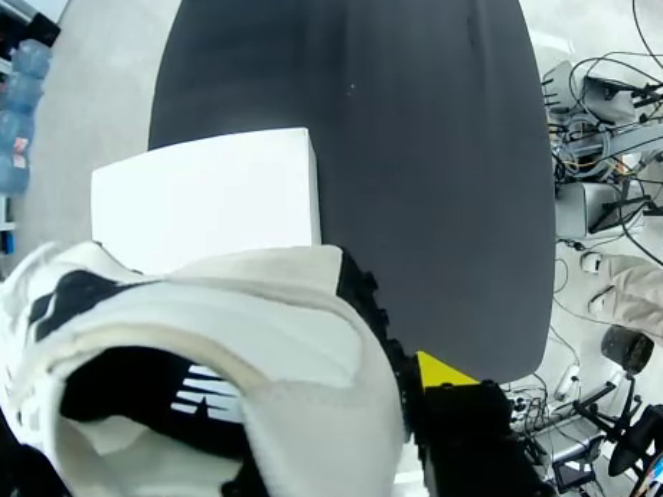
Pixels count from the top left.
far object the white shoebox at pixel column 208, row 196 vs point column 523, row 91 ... point column 523, row 91
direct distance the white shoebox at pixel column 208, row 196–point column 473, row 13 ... 550 mm
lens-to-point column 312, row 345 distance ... 81 mm
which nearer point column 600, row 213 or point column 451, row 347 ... point column 451, row 347
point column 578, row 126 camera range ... 885 mm
